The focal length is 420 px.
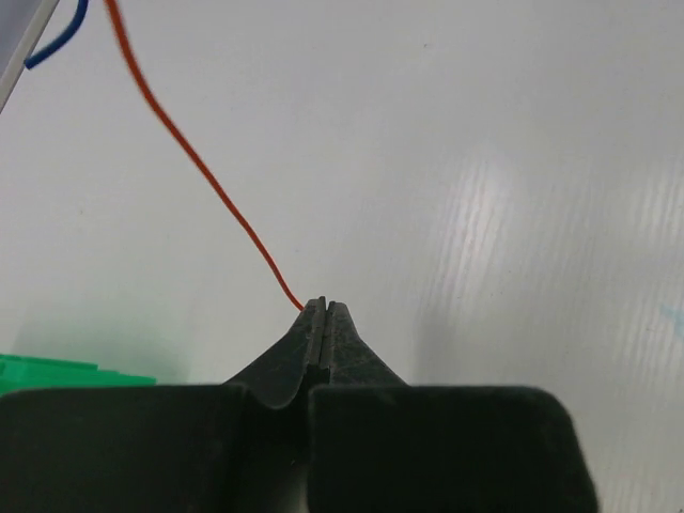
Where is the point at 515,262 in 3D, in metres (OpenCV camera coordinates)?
(0.091, 0.000, 0.223)

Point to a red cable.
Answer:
(204, 171)

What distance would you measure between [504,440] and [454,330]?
0.20 meters

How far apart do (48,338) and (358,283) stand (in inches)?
10.20

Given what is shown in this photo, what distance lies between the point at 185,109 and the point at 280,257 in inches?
6.85

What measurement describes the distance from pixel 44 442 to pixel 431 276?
21.8cm

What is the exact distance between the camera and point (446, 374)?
0.22 meters

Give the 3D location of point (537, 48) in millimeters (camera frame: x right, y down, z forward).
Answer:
(119, -132, 256)

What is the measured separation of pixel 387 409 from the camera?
1.26 inches

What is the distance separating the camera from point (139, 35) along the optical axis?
16.08 inches

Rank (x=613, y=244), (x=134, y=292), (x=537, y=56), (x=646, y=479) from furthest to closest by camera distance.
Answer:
1. (x=134, y=292)
2. (x=537, y=56)
3. (x=613, y=244)
4. (x=646, y=479)

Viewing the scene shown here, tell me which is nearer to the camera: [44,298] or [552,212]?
[552,212]

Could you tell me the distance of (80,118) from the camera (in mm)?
401

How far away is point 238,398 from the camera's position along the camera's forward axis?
1.51 inches

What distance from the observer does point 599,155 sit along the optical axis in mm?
225

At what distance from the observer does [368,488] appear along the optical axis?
0.03 meters

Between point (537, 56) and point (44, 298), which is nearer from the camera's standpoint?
point (537, 56)

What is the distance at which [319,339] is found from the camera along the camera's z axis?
0.337 ft
